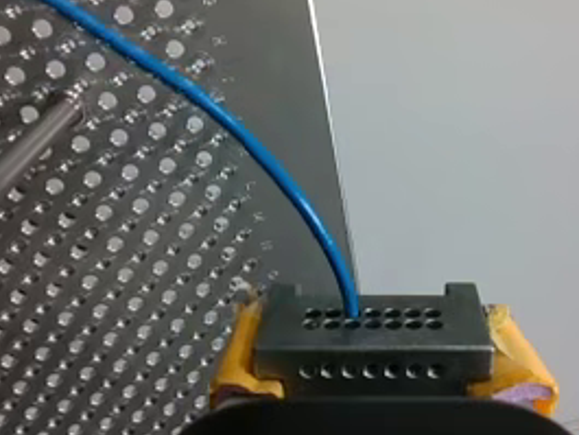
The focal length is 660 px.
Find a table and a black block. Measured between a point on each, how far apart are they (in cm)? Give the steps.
Table: at (114, 315), depth ≈ 39.3 cm
Black block: at (374, 337), depth ≈ 11.5 cm
Gap across the image ≈ 15.2 cm
Depth gap = 39.3 - 11.5 = 27.8 cm
Total distance = √(gap across the image² + depth gap²) = √(15.2² + 27.8²) = 31.7 cm
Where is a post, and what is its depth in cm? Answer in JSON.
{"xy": [14, 167], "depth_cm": 24.2}
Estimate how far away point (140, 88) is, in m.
0.345
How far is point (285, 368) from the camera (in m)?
0.114
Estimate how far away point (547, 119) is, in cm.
103.2
